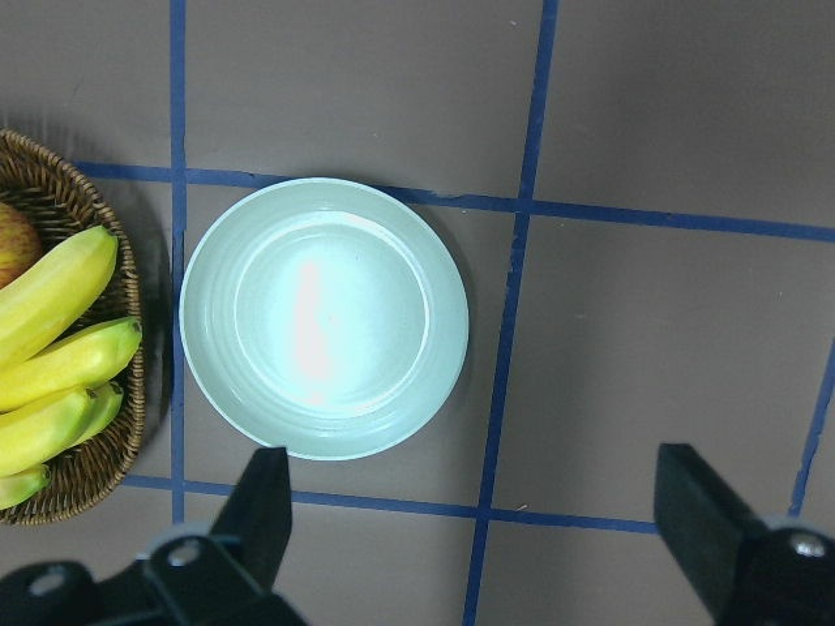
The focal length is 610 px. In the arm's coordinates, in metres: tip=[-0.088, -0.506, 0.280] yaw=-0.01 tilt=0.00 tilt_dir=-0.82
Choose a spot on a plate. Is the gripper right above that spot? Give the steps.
Plate: at (326, 318)
Spot straight below the gripper: (452, 288)
Offset right in the picture ≈ -0.089 m
Offset up in the picture ≈ -0.023 m
Picture right, in the arm's axes = (cos(yaw), sin(yaw)) = (cos(-0.01), sin(-0.01)) = (1.000, -0.010)
Picture up, in the arm's axes = (-sin(yaw), cos(yaw)) = (0.010, 1.000)
Move = offset right · picture right + offset up · picture up = -0.089 · (1.000, -0.010) + (-0.023) · (0.010, 1.000) = (-0.089, -0.022) m
Goal = tip + move = (-0.088, -0.506) + (-0.089, -0.022) = (-0.177, -0.528) m
Length of the move = √((-0.089)² + (-0.022)²) = 0.092 m
Lined up (within 0.02 m)? 0.092 ≥ 0.02, so no
